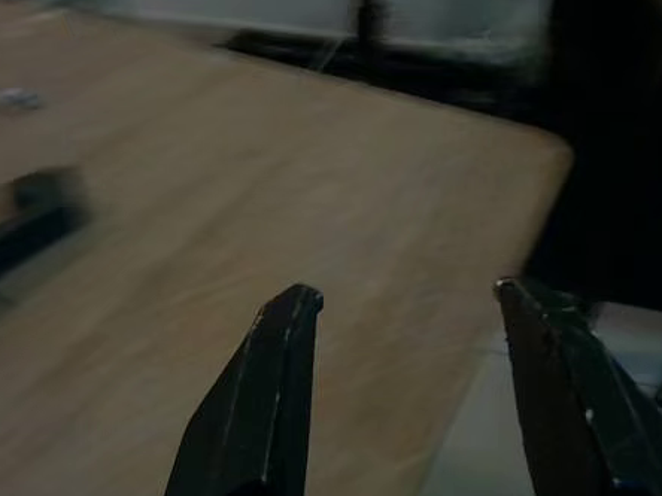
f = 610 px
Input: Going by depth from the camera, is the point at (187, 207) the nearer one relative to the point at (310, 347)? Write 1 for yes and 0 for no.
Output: 0
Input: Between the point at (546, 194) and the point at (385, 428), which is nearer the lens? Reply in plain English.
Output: The point at (385, 428) sits closer.
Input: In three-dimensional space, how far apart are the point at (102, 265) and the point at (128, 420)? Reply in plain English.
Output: Around 8.7 cm, point to point.
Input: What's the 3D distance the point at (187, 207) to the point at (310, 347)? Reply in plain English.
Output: 24.0 cm
